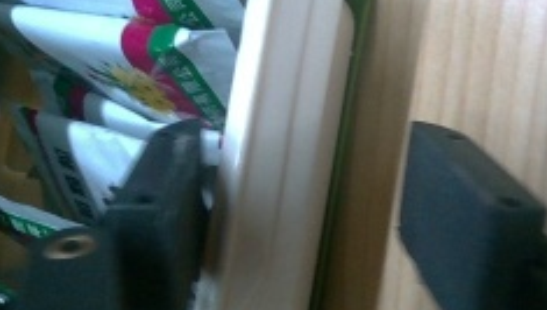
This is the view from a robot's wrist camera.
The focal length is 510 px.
(1) I'm trying to tell which is farther from the camera, the sachets at pixel x=115, y=43 or pixel x=185, y=217.
Solution: the sachets at pixel x=115, y=43
